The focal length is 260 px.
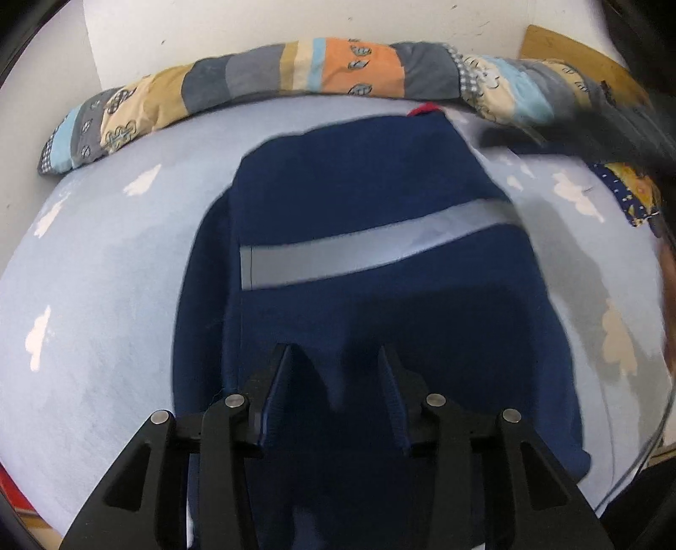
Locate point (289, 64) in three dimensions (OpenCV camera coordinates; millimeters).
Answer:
(-97, -447, 384)

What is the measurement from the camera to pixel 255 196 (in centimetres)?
16.6

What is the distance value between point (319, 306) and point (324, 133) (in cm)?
16.0

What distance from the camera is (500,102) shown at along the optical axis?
1.312 ft

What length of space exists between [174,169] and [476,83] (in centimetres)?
60.7

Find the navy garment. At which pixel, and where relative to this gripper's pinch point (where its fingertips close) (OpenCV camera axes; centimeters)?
(359,203), offset (1.5, -8.7, 3.5)

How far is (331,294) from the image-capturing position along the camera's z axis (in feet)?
0.45

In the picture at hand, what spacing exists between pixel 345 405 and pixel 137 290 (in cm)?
21.7

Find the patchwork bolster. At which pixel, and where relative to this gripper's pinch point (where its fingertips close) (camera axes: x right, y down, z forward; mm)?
(254, 76), offset (-171, -464, 262)

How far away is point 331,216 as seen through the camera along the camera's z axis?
0.16 meters

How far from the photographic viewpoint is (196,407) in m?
0.10

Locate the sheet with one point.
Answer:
[97,275]

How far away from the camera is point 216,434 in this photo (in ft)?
0.19

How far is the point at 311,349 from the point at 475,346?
8.6 centimetres

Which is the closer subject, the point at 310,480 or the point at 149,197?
the point at 310,480

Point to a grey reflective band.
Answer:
[372, 246]

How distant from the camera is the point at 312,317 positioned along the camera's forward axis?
13.3 centimetres

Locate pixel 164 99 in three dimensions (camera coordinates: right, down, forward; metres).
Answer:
(-0.397, -0.424, 0.384)

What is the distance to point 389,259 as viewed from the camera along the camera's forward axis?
14.8 cm

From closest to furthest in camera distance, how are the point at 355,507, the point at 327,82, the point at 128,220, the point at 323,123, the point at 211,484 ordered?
the point at 211,484 < the point at 355,507 < the point at 128,220 < the point at 323,123 < the point at 327,82

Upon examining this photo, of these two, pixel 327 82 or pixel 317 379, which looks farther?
pixel 327 82
